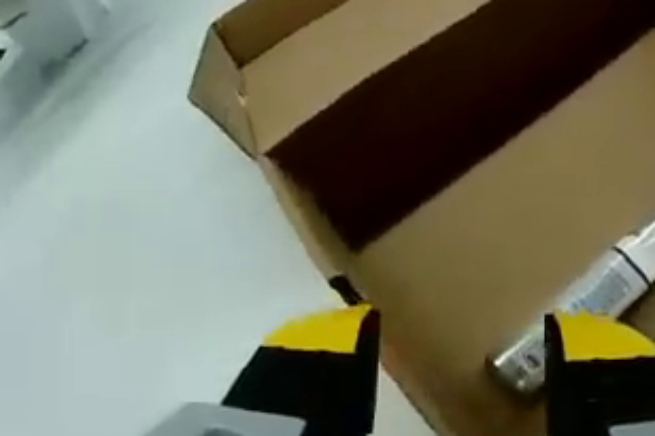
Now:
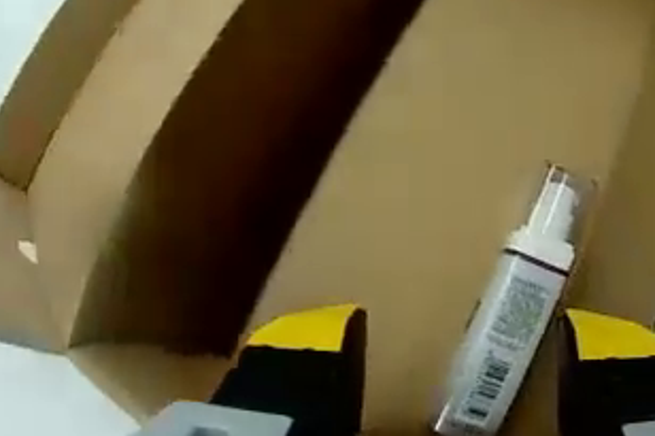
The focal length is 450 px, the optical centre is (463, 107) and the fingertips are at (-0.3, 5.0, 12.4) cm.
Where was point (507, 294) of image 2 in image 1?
[601, 277]
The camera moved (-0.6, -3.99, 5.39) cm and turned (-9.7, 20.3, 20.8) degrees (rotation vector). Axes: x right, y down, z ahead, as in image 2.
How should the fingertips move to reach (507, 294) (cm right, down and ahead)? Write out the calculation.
Match in image 1: (601, 277)
Lens distortion: significant, but it mostly cancels in the depth
Corrected for the turn = (601, 277) rotated by (9.7, -20.3, -20.8) degrees = (471, 162)
Shift in y = 162 - 294 = -132 px
Pixels from centre = 162 - 107 = 55 px
Depth = (focal length * move down - pixels from centre * move ahead) / shift = (450 * (-3.99) - 55 * 5.39) / (-132) = (-1795.5 - 296.45) / (-132) = -2091.95 / (-132) = 15.8 cm
Right of the camera: about 1.6 cm
Down from the camera: about 7.1 cm
From the fingertips = (right, down, depth) - fingertips = (1.6, 7.1, 15.8) - (-0.3, 5.0, 12.4) = (1.9, 2.1, 3.4) cm
Would closing now pinch that exact spot? no
